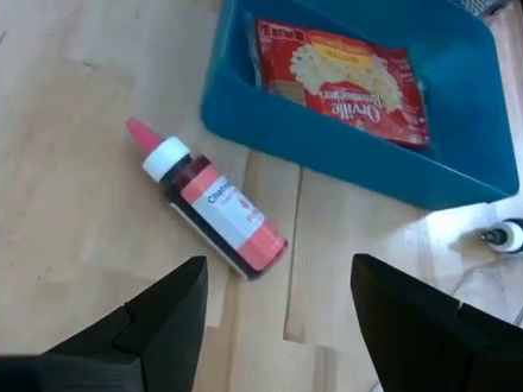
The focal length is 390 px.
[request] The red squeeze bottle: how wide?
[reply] 32 mm
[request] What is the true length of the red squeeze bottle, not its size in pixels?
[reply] 117 mm
